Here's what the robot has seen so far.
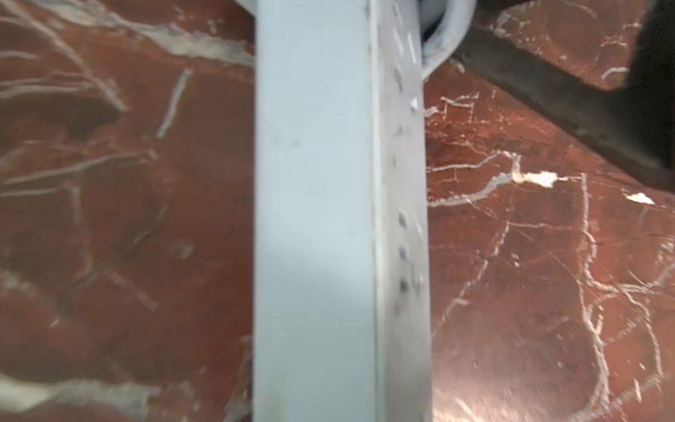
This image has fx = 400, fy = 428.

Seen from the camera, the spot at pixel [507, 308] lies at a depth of fifteen centimetres.
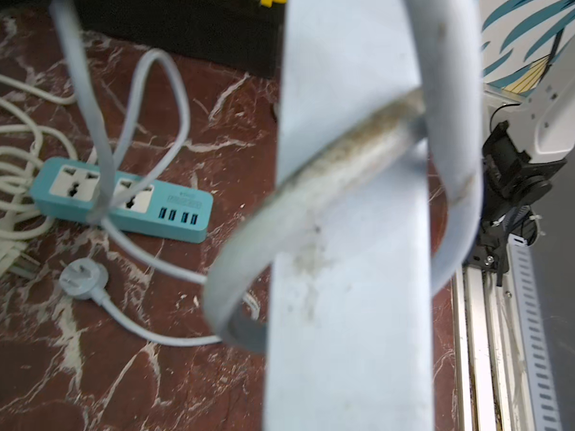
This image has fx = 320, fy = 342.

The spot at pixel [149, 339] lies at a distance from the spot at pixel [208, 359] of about six centimetres.
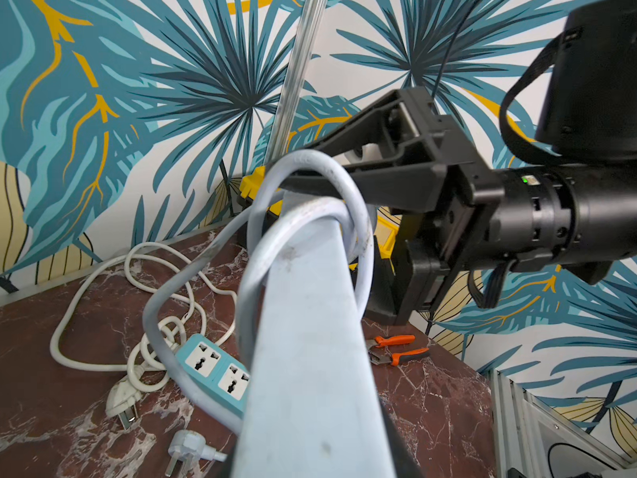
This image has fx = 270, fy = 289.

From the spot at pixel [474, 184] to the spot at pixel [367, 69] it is fifty-eight centimetres.
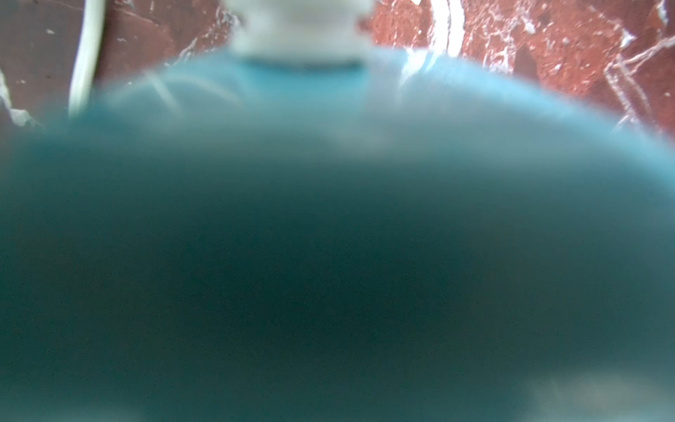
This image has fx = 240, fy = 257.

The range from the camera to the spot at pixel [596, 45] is twelve centimetres.
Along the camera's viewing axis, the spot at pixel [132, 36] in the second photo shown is fifty-five centimetres out.
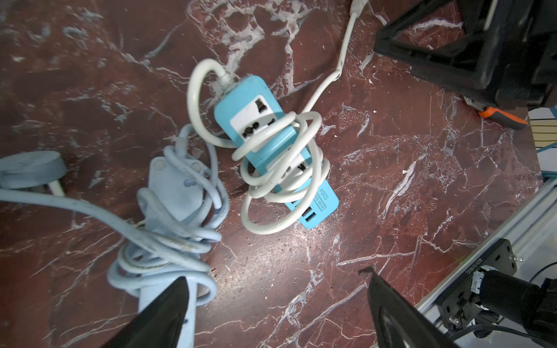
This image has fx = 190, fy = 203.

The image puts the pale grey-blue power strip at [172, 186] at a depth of sixteen centimetres.
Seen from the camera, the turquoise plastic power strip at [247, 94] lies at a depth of fifteen centimetres.
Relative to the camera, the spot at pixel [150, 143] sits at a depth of twenty centimetres.
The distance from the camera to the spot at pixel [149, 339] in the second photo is thirty-five centimetres.
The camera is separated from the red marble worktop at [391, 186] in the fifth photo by thirty centimetres.
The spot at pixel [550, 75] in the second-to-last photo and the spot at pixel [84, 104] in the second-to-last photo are twenty-six centimetres apart.
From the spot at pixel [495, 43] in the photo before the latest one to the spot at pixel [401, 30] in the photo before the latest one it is five centimetres.
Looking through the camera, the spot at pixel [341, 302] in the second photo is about five centimetres away.
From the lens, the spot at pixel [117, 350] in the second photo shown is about thirty-five centimetres away.
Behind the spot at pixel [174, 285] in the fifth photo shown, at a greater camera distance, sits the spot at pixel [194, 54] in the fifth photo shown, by thirteen centimetres.
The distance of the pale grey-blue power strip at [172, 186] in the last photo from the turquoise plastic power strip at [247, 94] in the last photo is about nine centimetres.
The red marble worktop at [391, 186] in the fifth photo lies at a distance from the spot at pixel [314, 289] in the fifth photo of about eighteen centimetres.
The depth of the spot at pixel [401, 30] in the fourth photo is thirteen centimetres.
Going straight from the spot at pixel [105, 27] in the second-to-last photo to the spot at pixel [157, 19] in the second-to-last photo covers three centimetres.
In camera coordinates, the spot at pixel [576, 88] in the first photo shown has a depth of nine centimetres.
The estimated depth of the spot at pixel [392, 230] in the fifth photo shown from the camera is thirty centimetres.
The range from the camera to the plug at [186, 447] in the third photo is twenty-nine centimetres.
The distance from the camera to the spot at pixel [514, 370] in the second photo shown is thirty-six centimetres.
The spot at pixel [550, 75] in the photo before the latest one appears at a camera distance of twelve centimetres.
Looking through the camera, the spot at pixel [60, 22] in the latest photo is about eighteen centimetres away.
